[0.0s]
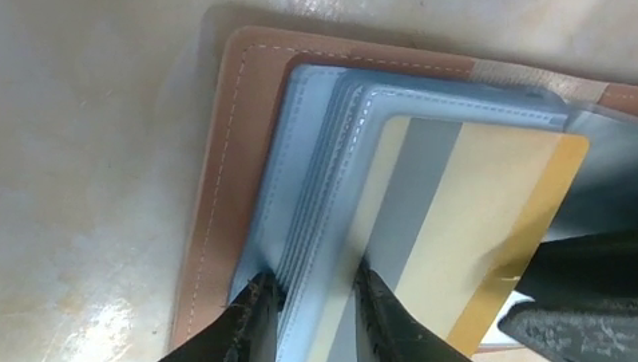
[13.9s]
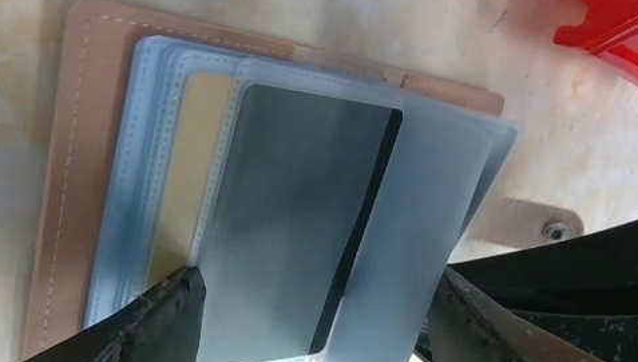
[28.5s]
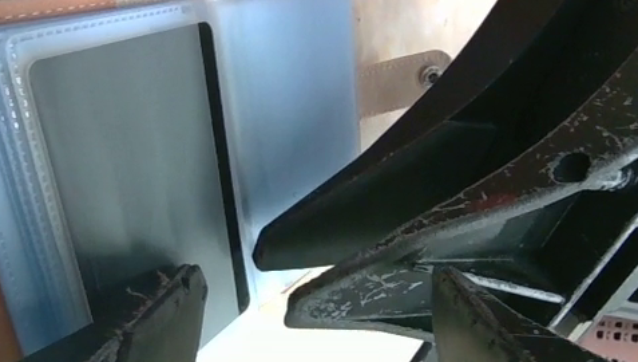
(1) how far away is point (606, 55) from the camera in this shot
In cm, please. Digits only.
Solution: 15.9
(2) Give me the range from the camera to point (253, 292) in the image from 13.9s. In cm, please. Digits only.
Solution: 17.5
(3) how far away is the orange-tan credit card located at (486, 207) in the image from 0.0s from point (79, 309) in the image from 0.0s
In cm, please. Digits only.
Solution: 10.4
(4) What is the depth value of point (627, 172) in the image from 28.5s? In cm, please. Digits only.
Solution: 14.5
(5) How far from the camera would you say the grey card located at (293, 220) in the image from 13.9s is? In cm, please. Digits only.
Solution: 17.2
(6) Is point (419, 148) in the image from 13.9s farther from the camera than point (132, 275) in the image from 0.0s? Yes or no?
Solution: yes
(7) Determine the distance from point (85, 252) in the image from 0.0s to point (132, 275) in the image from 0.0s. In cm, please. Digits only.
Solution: 1.3
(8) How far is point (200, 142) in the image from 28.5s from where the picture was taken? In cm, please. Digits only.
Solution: 15.2
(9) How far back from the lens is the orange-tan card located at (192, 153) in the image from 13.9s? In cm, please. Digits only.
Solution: 14.8
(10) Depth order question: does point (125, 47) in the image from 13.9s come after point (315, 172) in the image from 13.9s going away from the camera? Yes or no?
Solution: no
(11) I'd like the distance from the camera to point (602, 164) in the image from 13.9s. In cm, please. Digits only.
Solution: 30.5
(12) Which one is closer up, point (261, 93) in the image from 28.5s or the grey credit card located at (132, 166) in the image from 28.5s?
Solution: grey credit card located at (132, 166) in the image from 28.5s
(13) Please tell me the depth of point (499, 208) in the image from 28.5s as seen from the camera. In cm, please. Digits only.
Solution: 14.3
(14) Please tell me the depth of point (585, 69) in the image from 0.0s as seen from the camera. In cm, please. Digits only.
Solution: 15.7
